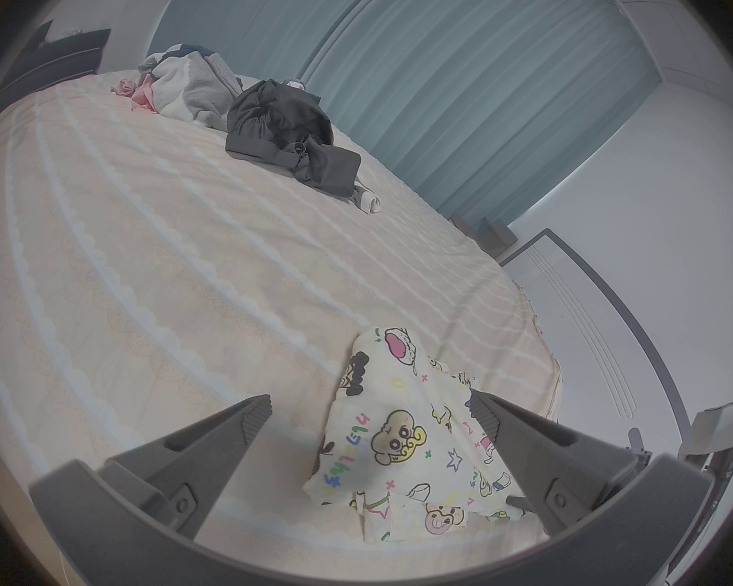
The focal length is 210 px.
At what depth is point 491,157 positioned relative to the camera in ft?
3.749

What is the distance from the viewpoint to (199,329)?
0.155 meters

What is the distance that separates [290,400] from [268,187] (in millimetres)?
331

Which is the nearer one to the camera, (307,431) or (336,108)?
(307,431)

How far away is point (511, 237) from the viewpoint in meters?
1.265

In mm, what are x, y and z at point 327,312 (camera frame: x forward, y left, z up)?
(254, 47, -24)

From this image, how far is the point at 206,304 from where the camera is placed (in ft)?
0.560

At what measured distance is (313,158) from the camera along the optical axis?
39.7 centimetres

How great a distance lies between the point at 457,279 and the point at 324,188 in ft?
1.451

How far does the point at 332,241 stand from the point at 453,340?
0.962 ft

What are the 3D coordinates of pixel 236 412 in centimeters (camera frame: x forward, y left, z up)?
(6.9, 5.1, -4.7)

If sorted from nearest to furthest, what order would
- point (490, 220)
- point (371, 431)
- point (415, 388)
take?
point (371, 431) < point (415, 388) < point (490, 220)

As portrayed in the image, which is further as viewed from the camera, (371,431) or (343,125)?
(343,125)

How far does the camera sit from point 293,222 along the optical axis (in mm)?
312

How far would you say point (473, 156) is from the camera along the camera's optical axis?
1.152 meters

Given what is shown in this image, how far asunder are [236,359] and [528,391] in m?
0.591

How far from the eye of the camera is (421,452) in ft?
0.446

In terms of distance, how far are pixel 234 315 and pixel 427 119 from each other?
4.836ft

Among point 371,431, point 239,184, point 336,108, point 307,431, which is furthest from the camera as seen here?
point 336,108

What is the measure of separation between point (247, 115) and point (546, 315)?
1.259m

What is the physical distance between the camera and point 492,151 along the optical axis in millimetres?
1104

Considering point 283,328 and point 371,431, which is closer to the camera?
point 371,431

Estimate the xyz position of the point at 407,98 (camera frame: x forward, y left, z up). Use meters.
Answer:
(0.977, -0.238, 1.164)
